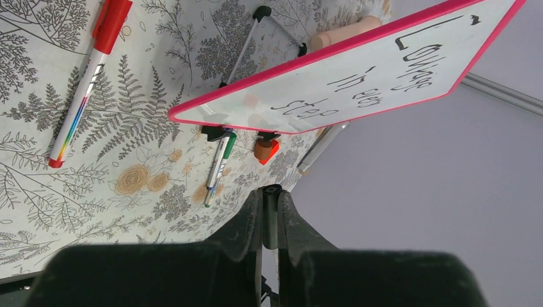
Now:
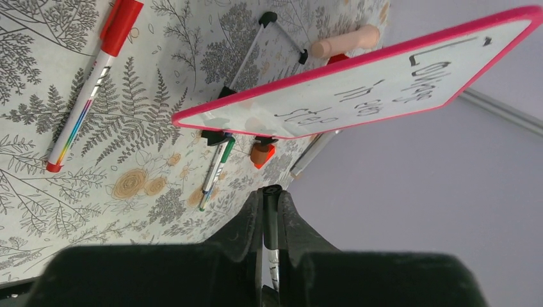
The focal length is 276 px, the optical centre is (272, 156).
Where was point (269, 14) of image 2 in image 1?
[263, 8]
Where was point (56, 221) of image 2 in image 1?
[62, 216]
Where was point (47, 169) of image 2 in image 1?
[50, 165]
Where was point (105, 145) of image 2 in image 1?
[105, 142]
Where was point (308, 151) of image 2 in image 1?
[315, 147]
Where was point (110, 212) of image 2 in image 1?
[115, 208]
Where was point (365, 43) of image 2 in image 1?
hidden
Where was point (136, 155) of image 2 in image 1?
[137, 151]
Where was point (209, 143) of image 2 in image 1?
[209, 139]
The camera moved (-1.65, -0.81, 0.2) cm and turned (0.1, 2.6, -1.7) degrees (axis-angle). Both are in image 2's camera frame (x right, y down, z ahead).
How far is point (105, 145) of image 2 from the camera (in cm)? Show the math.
Match in image 1: (105, 142)
Lens distortion: small
Without the rotation = (105, 142) rotated by (-0.1, -2.6, 1.7) degrees = (88, 137)
Parallax in x = 88 − 105 = -17 px
Pixels from centre = 88 − 272 = -184 px
Depth = (focal length × move right − pixels from centre × move ahead) ÷ parallax = (276 × (-1.65) − (-184) × 0.2) ÷ (-17) = (-455.4 − (-36.8)) ÷ (-17) = -418.6 ÷ (-17) = 24.6 cm
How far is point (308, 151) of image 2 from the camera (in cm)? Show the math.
Match in image 1: (315, 147)
Lens distortion: small
Without the rotation = (315, 147) rotated by (-0.1, -2.6, 1.7) degrees = (302, 149)
Parallax in x = 302 − 308 = -6 px, too small to triangulate
Estimated depth ≈ 80.4 cm
